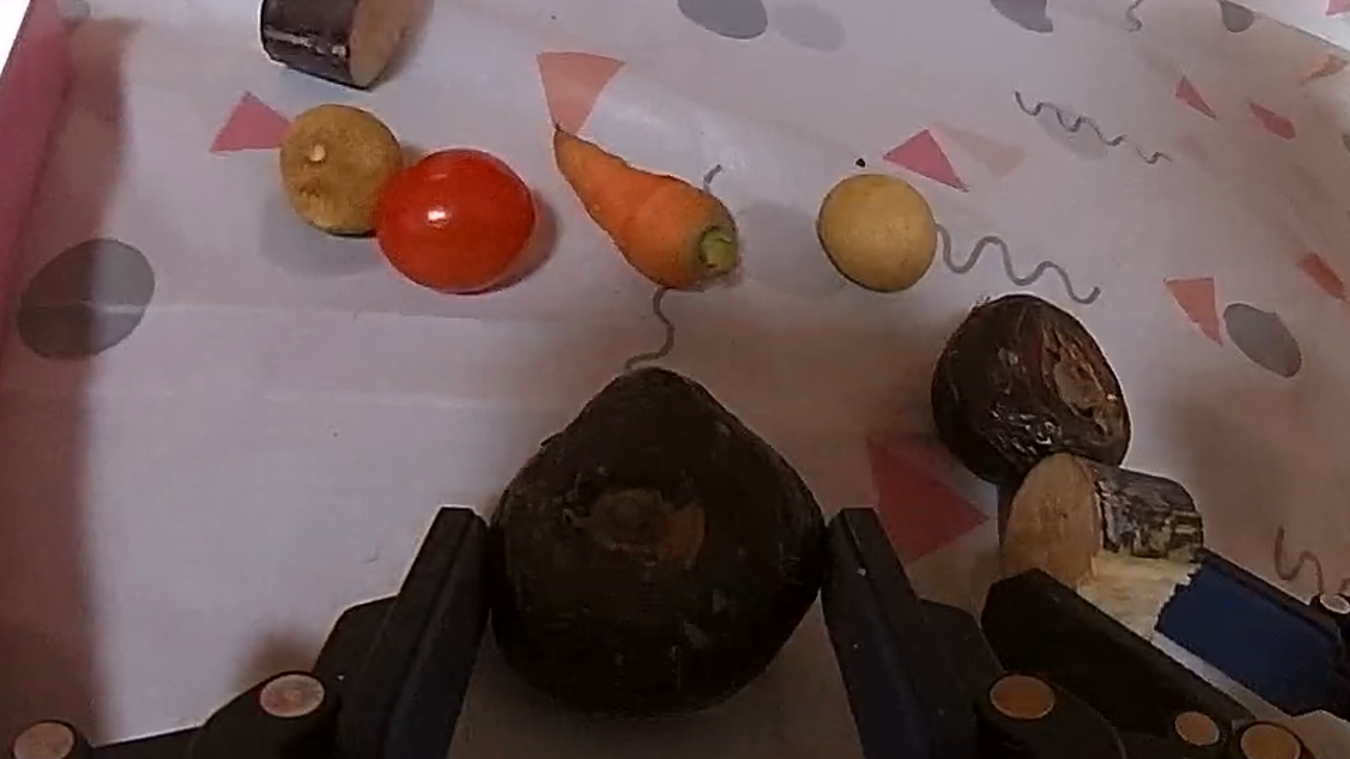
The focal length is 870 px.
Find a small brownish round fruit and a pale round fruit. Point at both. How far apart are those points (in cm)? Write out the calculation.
Small brownish round fruit: at (337, 172), depth ≈ 16.0 cm
Pale round fruit: at (880, 235), depth ≈ 18.7 cm
Difference in the image plane ≈ 11.2 cm
Depth difference = 18.7 - 16.0 = 2.7 cm
Straight-line distance = sqrt(difference in the image plane^2 + depth difference^2) = sqrt(11.2^2 + 2.7^2) = 11.5 cm
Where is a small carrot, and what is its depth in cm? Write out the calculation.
Location: (647, 214)
Edges: (622, 255), (657, 173)
Apparent size = sqrt((657 - 622)^2 + (255 - 173)^2) = 89 px
Real size ≈ 1.9 cm
Depth = focal length * real size / apparent size = 870 * 1.9 / 89 = 18.6 cm
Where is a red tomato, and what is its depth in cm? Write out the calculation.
Location: (457, 221)
Edges: (401, 167), (513, 279)
Apparent size = sqrt((513 - 401)^2 + (279 - 167)^2) = 158 px
Real size ≈ 3.1 cm
Depth = focal length * real size / apparent size = 870 * 3.1 / 158 = 17.1 cm
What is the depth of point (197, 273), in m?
0.15
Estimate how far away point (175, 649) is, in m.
0.10
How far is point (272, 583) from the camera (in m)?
0.12
